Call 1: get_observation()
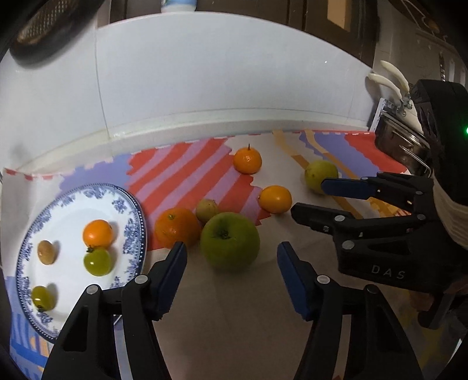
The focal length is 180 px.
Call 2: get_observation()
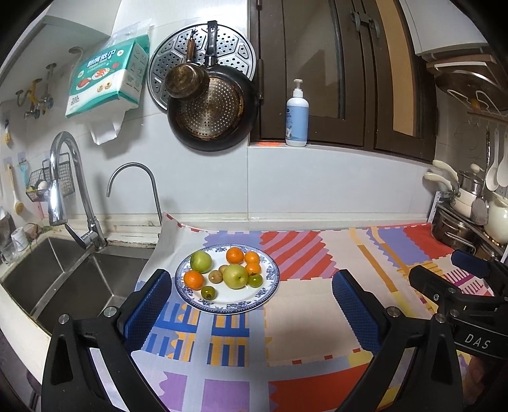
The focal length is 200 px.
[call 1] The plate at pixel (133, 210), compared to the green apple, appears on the left side in the image.
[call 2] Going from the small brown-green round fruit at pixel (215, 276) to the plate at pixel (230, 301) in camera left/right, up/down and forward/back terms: 3.2 centimetres right, 3.5 centimetres down and 3.9 centimetres back.
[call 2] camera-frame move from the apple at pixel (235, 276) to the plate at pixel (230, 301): 0.9 centimetres left, 4.5 centimetres down and 1.4 centimetres back
